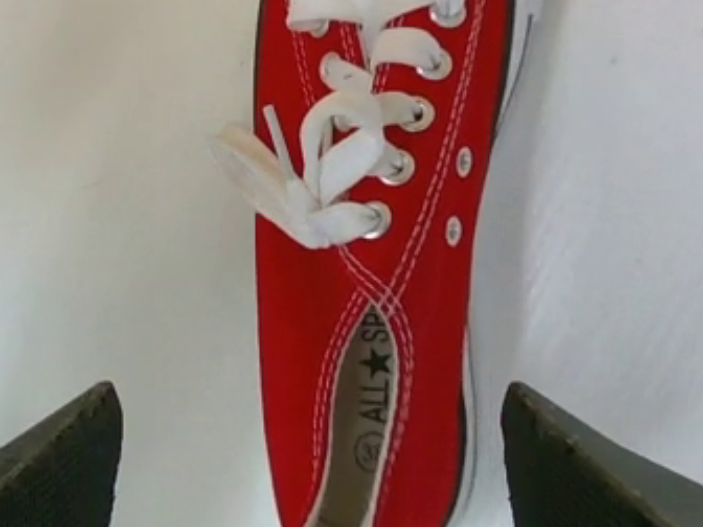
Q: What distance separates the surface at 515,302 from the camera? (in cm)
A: Somewhere near 26.0 cm.
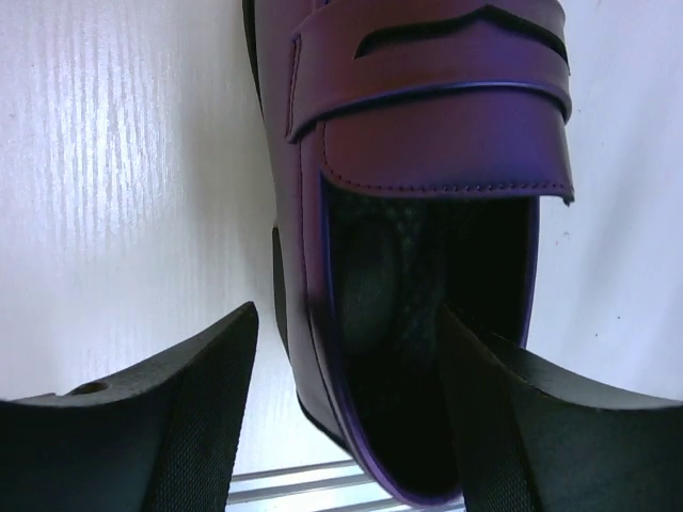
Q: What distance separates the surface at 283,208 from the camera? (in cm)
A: Somewhere near 14.0 cm.
